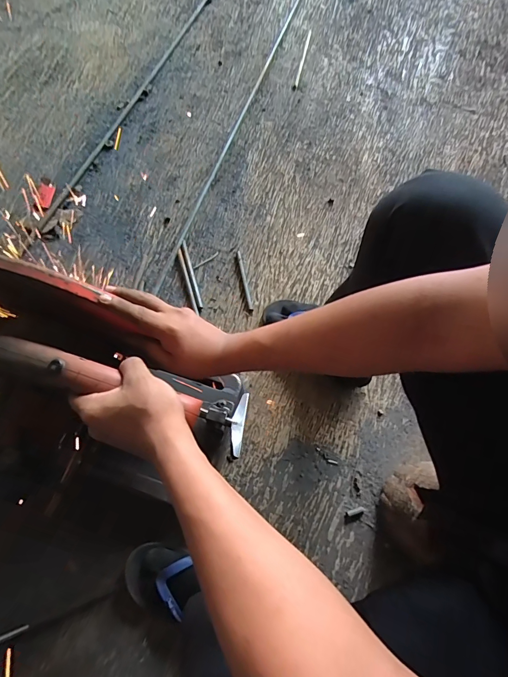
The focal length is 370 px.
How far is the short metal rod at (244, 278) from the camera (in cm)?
83.3
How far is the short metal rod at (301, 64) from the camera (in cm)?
108.5
